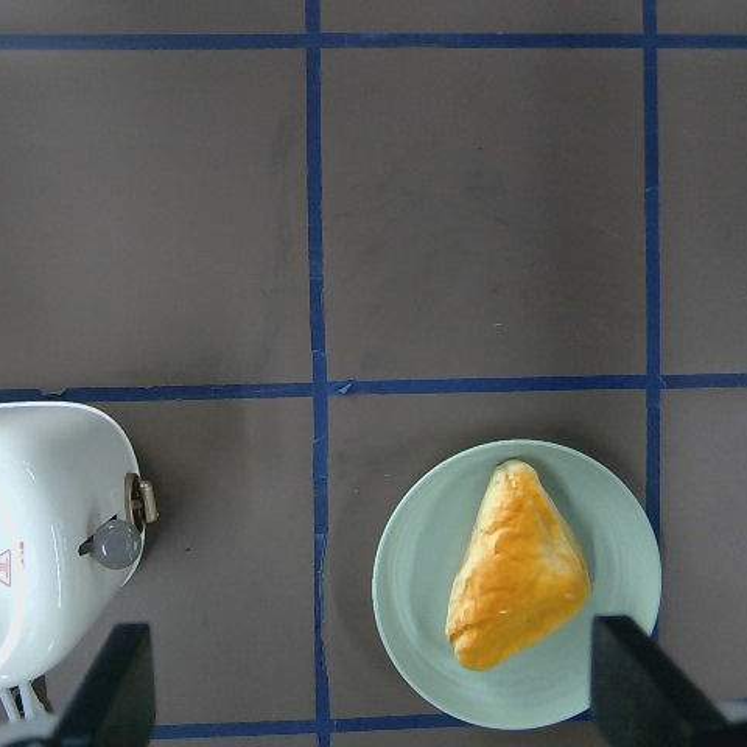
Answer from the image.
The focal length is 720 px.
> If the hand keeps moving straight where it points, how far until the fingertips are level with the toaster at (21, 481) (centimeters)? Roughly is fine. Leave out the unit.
18
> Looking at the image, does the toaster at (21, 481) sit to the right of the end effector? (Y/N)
N.
